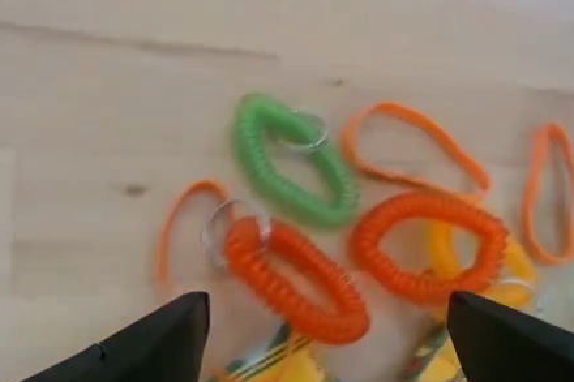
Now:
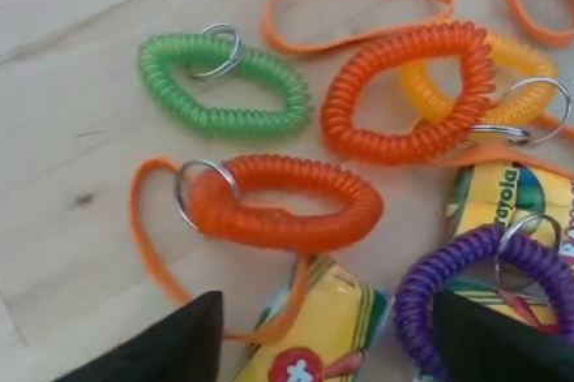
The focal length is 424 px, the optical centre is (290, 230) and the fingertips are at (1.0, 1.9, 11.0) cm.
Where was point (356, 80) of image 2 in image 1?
[397, 213]
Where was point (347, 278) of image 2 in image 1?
[317, 361]
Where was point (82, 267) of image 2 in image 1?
[99, 247]
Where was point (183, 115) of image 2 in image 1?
[254, 168]
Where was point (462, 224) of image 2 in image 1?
[427, 370]
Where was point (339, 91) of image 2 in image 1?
[380, 216]
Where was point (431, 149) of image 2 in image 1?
[431, 298]
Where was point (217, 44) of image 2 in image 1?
[307, 128]
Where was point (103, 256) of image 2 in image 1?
[123, 245]
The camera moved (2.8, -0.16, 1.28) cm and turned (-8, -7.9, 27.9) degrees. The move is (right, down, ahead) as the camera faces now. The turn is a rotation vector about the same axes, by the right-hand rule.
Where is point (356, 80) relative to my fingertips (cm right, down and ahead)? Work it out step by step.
In image 1: (397, 213)
Lens distortion: small
Without the rotation = (397, 213) rotated by (8, 7.9, -27.9) degrees = (426, 87)
Shift in x = 426 - 356 = 70 px
Pixels from centre = 426 - 290 = 136 px
Depth = (focal length * move right - pixels from centre * move ahead) / shift = (424 * 2.8 - 136 * 1.28) / 70 = (1187.2 - 174.08) / 70 = 1013.12 / 70 = 14.5 cm
Right of the camera = (x - centre x) * depth / focal length = (356 - 290) * 14.5 / 424 = 2.3 cm
Down from the camera = (y - centre y) * depth / focal length = (80 - 230) * 14.5 / 424 = -5.1 cm
Offset = (right, down, depth) - fingertips = (2.3, -5.1, 14.5) - (1.0, 1.9, 11.0) = (1.3, -7.0, 3.5) cm
Is that point where the fingertips would close? no
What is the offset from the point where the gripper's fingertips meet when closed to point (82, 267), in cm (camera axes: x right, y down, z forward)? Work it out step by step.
In image 1: (99, 247)
Lens distortion: small
Without the rotation = (99, 247) rotated by (8, 7.9, -27.9) degrees = (179, 260)
Shift in x = 179 - 82 = 97 px
Pixels from centre = 179 - 290 = -111 px
Depth = (focal length * move right - pixels from centre * move ahead) / shift = (424 * 2.8 - (-111) * 1.28) / 97 = (1187.2 - (-142.08)) / 97 = 1329.28 / 97 = 13.7 cm
Right of the camera = (x - centre x) * depth / focal length = (82 - 290) * 13.7 / 424 = -6.7 cm
Down from the camera = (y - centre y) * depth / focal length = (267 - 230) * 13.7 / 424 = 1.2 cm
Offset = (right, down, depth) - fingertips = (-6.7, 1.2, 13.7) - (1.0, 1.9, 11.0) = (-7.7, -0.7, 2.7) cm
Is that point where the fingertips would close? no
